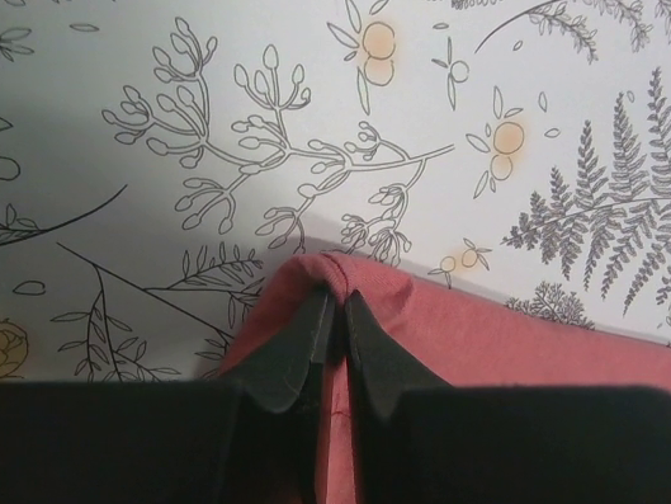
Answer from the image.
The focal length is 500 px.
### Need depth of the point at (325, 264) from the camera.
141 millimetres.

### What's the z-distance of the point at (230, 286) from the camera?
146 millimetres.

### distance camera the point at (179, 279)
140 millimetres.

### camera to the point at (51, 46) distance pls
112 millimetres.

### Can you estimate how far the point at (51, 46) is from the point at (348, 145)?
78 millimetres.

